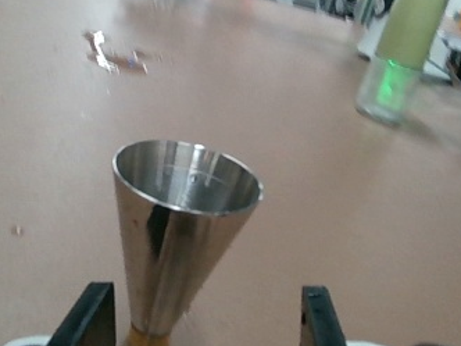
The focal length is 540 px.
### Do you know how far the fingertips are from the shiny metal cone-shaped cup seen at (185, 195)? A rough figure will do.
Around 4 centimetres.

